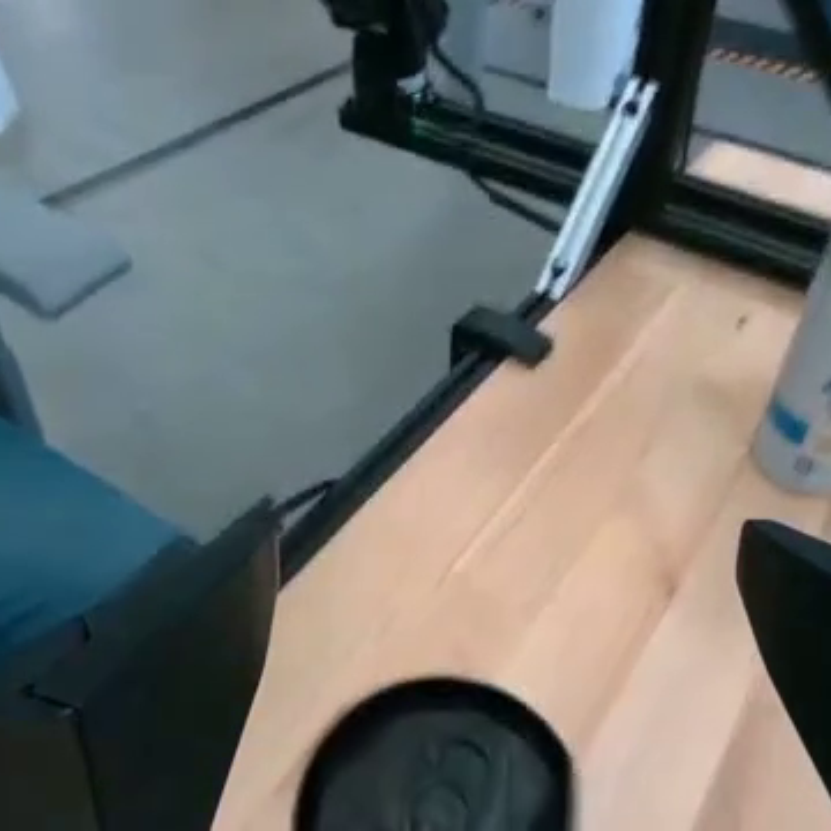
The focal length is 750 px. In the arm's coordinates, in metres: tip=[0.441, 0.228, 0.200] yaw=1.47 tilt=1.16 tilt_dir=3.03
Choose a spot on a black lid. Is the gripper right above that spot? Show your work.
Black lid: pixel (439, 760)
Where the gripper would land: (491, 712)
Error right in the image ≈ -0.010 m
Error up in the image ≈ -0.009 m
Image right, in the arm's axes = (cos(yaw), sin(yaw)) = (cos(1.47), sin(1.47)) = (0.101, 0.995)
Image up, in the arm's axes = (-sin(yaw), cos(yaw)) = (-0.995, 0.101)
Move = error right × image right + error up × image up = -0.010 × (0.101, 0.995) + (-0.009) × (-0.995, 0.101) = (0.008, -0.011) m
Target = tip + move = (0.441, 0.228) + (0.008, -0.011) = (0.449, 0.217) m
Distance to move = √(0.008² + (-0.011)²) = 0.014 m
Lined up (within 0.02 m)? 0.014 < 0.02, so yes
